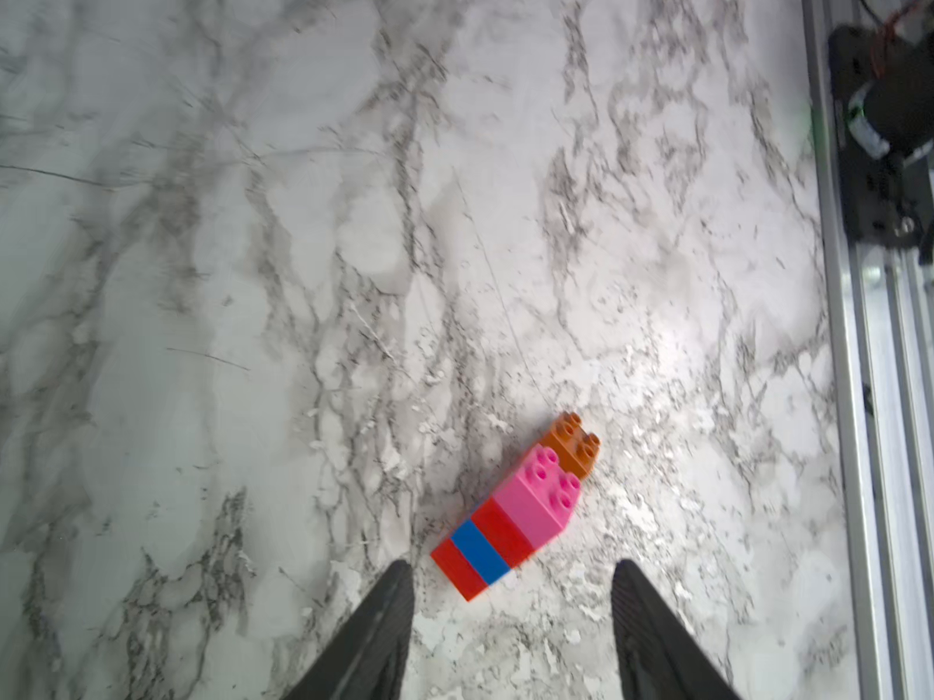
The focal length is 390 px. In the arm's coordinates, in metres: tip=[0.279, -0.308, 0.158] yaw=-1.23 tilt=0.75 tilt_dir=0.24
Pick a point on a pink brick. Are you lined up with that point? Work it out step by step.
Pink brick: pixel (538, 494)
Going straight down, the gripper lands at: (487, 528)
Gap right in the image ≈ 0.021 m
Gap up in the image ≈ 0.015 m
Image right, in the arm's axes = (cos(yaw), sin(yaw)) = (cos(-1.23), sin(-1.23)) = (0.334, -0.942)
Image up, in the arm's axes = (-sin(yaw), cos(yaw)) = (0.942, 0.334)
Move = gap right × image right + gap up × image up = 0.021 × (0.334, -0.942) + 0.015 × (0.942, 0.334) = (0.021, -0.015) m
Goal = tip + move = (0.279, -0.308) + (0.021, -0.015) = (0.300, -0.323) m
Length of the move = √(0.021² + (-0.015)²) = 0.026 m
Lined up (within 0.02 m)? 0.026 ≥ 0.02, so no
